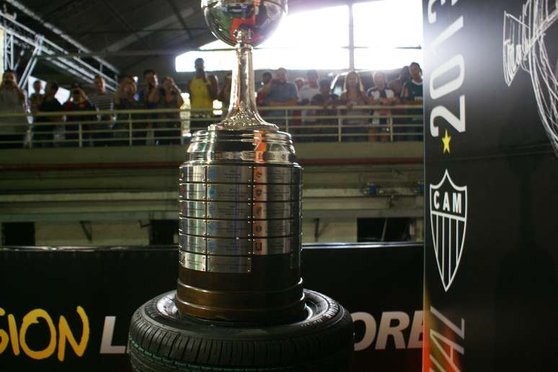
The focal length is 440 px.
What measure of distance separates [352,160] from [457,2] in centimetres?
475

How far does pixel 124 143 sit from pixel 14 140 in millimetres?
1631

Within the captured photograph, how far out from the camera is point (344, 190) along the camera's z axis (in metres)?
6.04

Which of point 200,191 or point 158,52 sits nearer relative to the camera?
point 200,191

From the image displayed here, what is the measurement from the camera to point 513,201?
1.11m

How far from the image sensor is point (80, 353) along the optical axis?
2287mm

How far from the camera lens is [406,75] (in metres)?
6.35

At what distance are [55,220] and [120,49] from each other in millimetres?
9513

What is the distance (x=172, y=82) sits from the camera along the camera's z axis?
6543mm

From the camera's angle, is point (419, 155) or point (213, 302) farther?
point (419, 155)

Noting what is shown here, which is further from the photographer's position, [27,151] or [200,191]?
[27,151]

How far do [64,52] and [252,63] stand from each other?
12893 millimetres

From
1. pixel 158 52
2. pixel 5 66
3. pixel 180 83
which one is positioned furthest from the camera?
pixel 180 83

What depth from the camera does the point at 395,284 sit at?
2363mm

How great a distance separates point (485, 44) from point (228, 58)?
46.3 ft

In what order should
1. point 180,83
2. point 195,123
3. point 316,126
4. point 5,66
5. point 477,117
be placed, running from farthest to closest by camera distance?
point 180,83
point 5,66
point 195,123
point 316,126
point 477,117

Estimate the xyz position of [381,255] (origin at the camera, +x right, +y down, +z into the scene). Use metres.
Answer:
(0.55, 0.37, 2.36)

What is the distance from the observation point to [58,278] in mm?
2318

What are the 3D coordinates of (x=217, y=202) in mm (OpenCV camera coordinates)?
(-148, 41, 1056)

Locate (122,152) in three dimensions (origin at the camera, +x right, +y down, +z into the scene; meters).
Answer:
(-2.29, -0.49, 6.44)

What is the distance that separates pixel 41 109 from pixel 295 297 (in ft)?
21.9

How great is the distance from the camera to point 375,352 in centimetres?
231

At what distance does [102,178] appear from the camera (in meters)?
6.25
